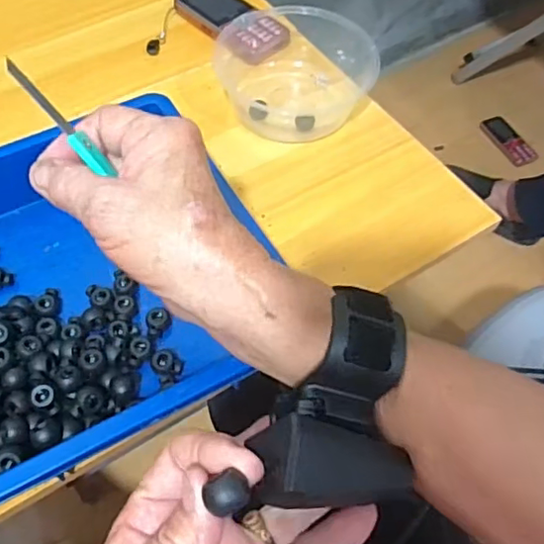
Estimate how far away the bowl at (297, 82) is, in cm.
54.7
